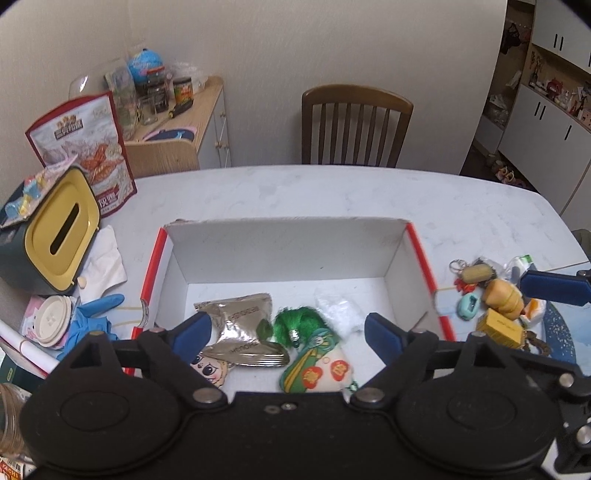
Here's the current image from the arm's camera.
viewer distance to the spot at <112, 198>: 16.1 inches
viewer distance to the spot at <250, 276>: 13.2 inches
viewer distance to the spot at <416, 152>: 46.6 inches
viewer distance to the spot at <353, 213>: 17.3 inches
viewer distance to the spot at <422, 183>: 20.0 inches
